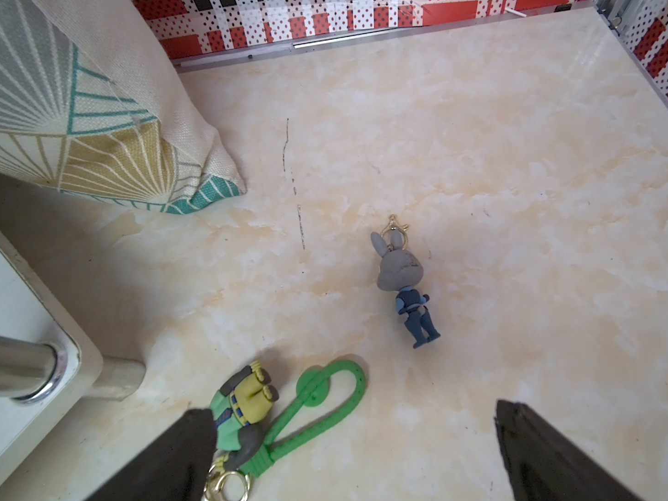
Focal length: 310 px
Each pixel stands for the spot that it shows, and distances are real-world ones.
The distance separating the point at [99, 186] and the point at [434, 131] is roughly 29 cm.
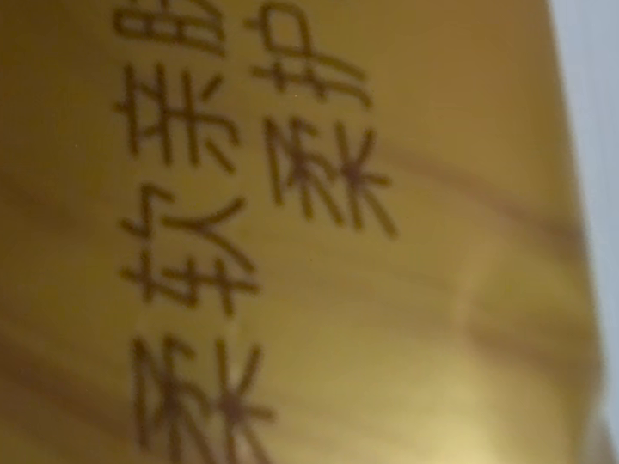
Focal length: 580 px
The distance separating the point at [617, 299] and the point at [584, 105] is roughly 5 cm.
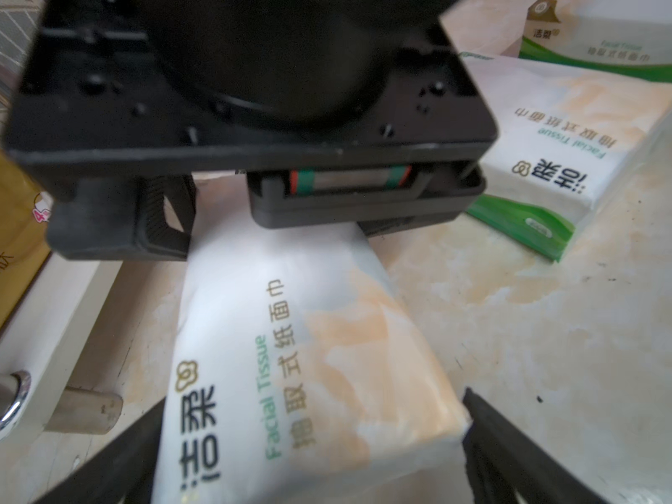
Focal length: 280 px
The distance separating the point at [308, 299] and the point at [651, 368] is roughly 17 cm.
